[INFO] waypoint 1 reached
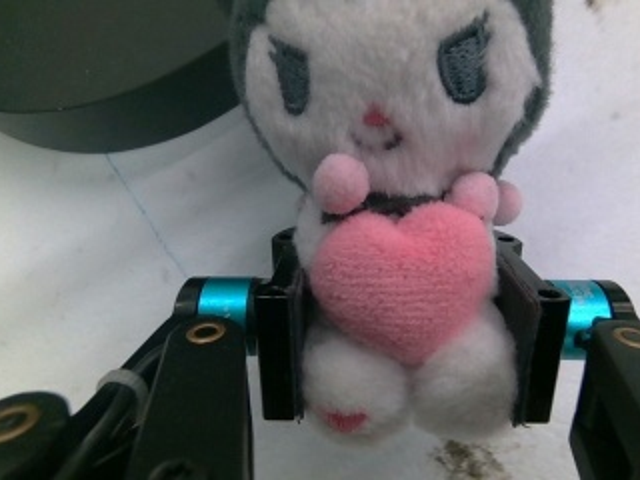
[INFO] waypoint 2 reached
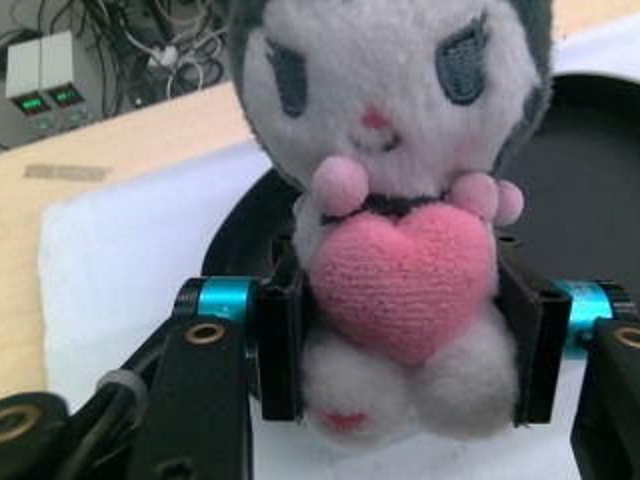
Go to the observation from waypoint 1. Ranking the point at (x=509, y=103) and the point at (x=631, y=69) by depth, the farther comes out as the point at (x=631, y=69).
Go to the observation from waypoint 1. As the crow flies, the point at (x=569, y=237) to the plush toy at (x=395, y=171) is 9.3 centimeters.
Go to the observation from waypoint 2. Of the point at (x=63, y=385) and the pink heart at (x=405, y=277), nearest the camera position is the pink heart at (x=405, y=277).
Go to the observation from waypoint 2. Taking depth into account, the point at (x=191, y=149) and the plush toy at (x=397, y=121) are 29.3 centimeters apart.
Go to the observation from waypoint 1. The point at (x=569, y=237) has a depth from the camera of 12.9 centimeters.
